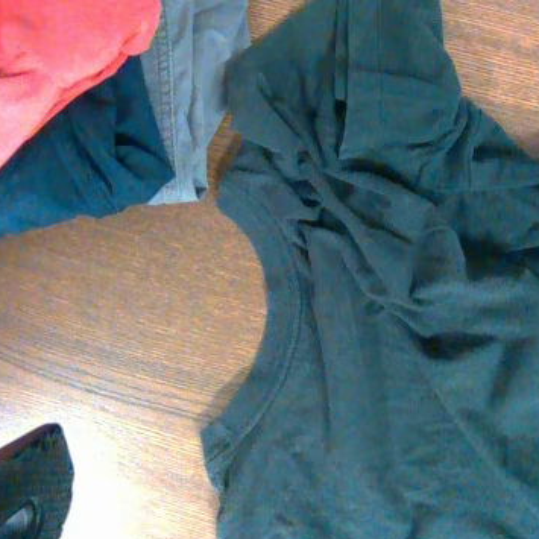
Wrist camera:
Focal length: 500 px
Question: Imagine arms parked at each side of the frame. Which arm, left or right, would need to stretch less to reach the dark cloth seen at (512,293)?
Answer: right

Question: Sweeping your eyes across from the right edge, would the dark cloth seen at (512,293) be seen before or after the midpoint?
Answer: before

